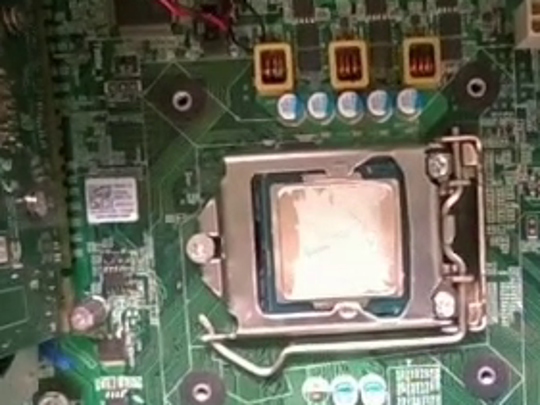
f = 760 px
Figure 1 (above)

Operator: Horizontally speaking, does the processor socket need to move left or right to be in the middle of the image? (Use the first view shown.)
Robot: left
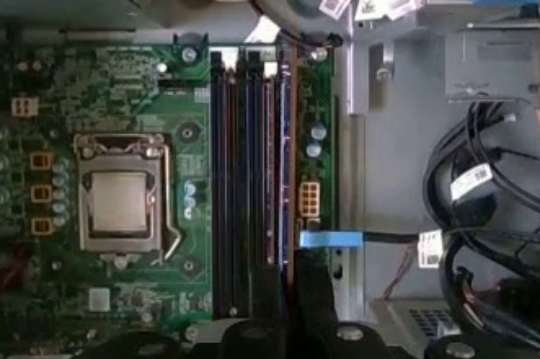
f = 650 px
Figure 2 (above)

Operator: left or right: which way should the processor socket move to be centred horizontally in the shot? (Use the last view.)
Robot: right
